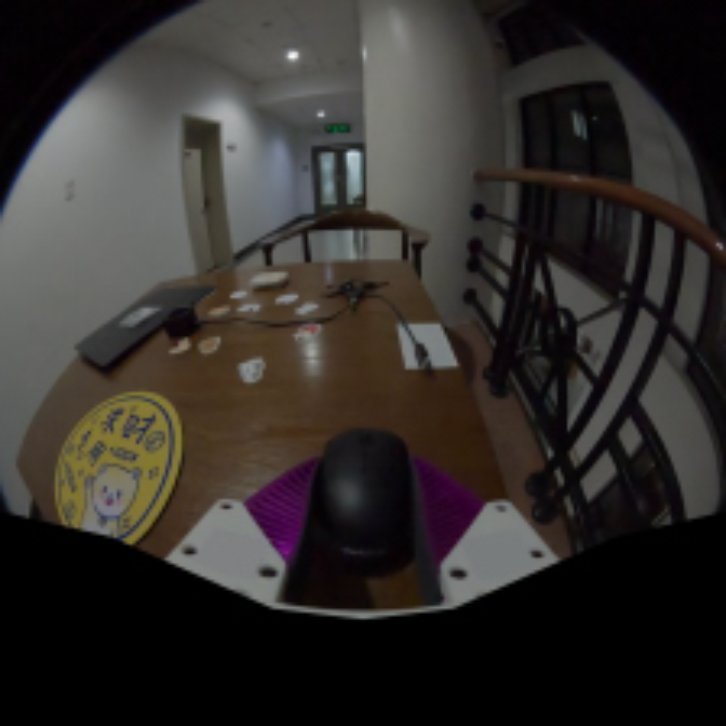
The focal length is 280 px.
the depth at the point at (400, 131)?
About 41.8 inches.
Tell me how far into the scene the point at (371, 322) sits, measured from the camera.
About 15.2 inches.
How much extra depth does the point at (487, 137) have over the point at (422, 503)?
About 34.5 inches.
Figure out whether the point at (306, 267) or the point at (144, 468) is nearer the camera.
The point at (144, 468).
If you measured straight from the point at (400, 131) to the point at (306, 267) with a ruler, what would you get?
About 43.2 inches.
